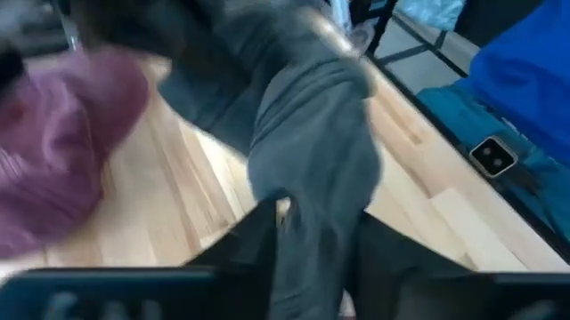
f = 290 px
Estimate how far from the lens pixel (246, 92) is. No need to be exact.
0.15 metres
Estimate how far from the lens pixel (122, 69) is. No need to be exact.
0.38 metres
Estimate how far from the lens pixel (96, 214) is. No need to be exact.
0.30 metres
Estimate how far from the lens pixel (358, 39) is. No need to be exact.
0.54 metres
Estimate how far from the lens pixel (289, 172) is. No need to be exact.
0.10 metres
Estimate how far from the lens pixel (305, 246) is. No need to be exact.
0.09 metres
